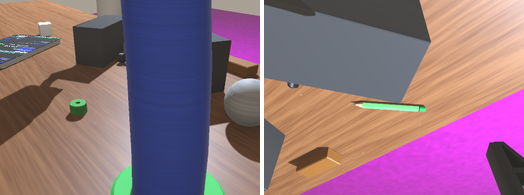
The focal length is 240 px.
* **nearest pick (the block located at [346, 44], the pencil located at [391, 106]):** The block
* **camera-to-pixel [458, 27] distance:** 228 millimeters
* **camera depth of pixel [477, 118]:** 1543 millimeters
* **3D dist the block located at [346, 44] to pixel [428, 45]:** 52 millimeters
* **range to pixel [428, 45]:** 155 millimeters
